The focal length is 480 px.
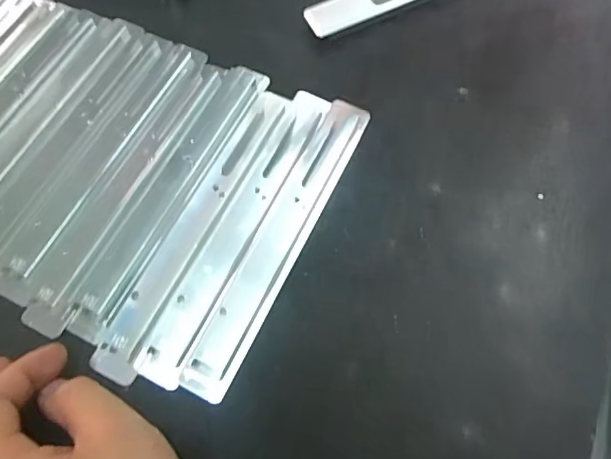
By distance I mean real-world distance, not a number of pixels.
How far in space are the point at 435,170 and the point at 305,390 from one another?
162mm

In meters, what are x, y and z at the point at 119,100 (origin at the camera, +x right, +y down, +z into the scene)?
(-0.127, -0.088, 0.331)

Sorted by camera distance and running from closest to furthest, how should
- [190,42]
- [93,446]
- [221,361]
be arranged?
1. [93,446]
2. [221,361]
3. [190,42]

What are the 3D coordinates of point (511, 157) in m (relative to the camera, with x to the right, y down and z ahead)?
(0.136, -0.048, 0.320)

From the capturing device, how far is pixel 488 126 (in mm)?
329

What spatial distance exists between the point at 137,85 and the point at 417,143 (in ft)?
0.650

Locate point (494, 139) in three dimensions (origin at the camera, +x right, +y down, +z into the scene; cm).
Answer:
(12.6, -6.0, 32.4)

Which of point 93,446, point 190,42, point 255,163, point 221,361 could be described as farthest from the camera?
point 190,42

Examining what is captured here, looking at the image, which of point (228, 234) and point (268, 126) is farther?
point (268, 126)

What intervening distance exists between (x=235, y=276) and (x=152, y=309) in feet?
0.164

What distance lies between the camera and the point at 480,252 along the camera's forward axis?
0.298 m

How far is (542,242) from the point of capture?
0.979 ft

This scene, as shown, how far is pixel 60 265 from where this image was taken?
285mm

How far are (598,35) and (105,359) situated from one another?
40.8 centimetres

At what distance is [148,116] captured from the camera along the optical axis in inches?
12.81

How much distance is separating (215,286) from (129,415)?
81 mm

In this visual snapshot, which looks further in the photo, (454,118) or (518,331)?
(454,118)

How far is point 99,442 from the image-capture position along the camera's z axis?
0.697 feet

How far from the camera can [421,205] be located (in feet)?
1.023

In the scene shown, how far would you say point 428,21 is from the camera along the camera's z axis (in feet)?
1.229

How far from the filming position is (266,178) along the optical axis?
308mm

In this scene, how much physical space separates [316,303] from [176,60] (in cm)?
20.4

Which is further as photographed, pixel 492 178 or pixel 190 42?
pixel 190 42
